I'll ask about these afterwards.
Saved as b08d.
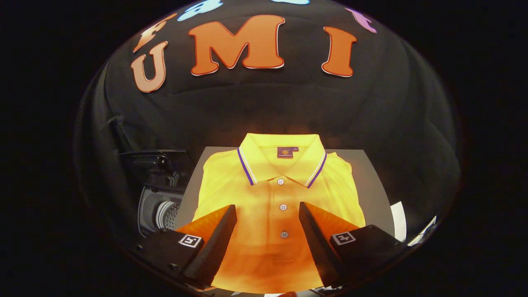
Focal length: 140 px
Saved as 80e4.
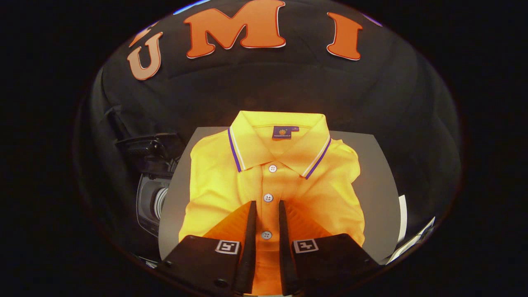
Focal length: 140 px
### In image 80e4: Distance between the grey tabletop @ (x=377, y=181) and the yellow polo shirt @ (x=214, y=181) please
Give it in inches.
They're about 11.3 inches apart.

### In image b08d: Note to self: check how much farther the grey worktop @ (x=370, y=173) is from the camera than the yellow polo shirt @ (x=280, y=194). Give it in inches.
It's 2.2 inches deeper.

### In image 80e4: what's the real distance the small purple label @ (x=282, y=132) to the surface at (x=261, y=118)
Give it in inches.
I'd say 2.0 inches.

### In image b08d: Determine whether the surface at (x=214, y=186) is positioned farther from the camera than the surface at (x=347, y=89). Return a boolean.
False

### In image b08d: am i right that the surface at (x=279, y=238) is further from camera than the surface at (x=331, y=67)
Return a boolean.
False

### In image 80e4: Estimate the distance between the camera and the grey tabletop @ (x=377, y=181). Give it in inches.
Approximately 7.6 inches.

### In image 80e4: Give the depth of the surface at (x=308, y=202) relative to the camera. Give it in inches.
The surface at (x=308, y=202) sits about 5.7 inches away.

